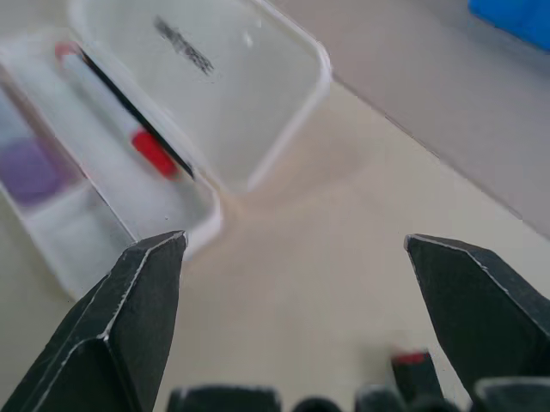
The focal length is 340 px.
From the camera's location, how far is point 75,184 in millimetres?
189

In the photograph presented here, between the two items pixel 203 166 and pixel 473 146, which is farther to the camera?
pixel 473 146

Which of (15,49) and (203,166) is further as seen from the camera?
(15,49)

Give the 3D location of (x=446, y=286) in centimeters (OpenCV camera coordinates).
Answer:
(4.2, 2.0, 8.2)

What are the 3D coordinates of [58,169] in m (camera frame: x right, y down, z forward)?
(-0.123, -0.020, 0.192)

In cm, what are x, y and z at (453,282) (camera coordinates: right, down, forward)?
(4.2, 1.8, 7.9)

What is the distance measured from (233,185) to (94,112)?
4.25 inches

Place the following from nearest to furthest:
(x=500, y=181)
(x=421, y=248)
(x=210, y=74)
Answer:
(x=421, y=248) → (x=210, y=74) → (x=500, y=181)

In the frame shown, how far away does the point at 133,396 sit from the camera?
0.206ft

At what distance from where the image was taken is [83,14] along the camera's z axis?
0.759ft

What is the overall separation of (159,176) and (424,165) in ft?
0.551

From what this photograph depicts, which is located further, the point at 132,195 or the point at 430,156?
the point at 430,156

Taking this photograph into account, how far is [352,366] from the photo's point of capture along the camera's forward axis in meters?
0.160

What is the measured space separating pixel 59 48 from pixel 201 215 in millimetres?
169

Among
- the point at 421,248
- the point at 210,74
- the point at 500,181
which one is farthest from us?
the point at 500,181

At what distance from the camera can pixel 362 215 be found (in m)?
0.199

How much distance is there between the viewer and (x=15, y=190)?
0.182 m

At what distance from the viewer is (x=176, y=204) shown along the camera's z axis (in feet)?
0.612

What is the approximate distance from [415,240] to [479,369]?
0.117ft

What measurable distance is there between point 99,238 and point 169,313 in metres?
0.112

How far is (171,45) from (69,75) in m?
0.086

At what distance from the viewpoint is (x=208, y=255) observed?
0.180 m

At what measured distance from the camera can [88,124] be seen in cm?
21.0
